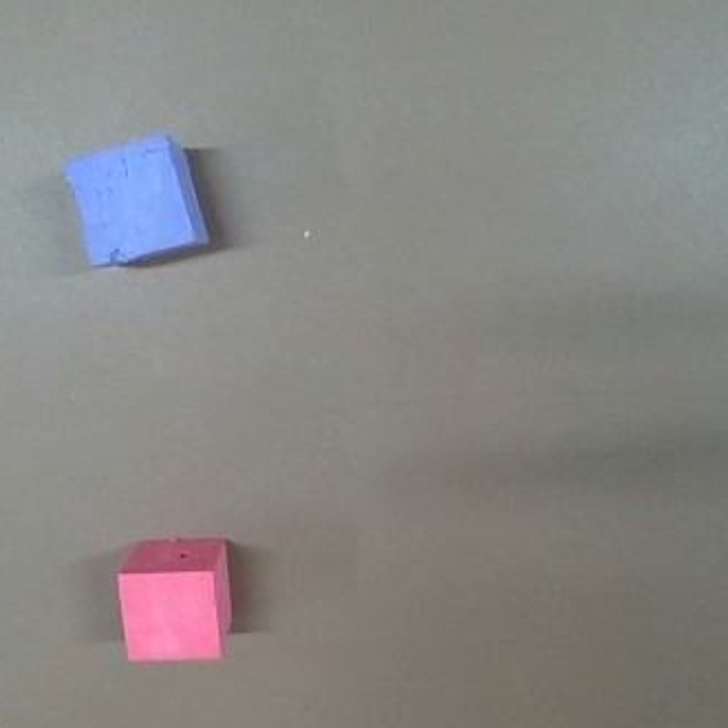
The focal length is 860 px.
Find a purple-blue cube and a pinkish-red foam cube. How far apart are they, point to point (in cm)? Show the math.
Purple-blue cube: pixel (135, 193), depth ≈ 47.0 cm
Pinkish-red foam cube: pixel (175, 585), depth ≈ 52.7 cm
Offset across the image ≈ 22.4 cm
Depth offset = 52.7 − 47.0 = 5.7 cm
Total distance = √(offset across the image² + depth offset²) = √(22.4² + 5.7²) = 23.1 cm
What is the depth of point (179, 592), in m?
0.528
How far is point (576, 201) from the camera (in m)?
0.522
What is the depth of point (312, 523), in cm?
57.6
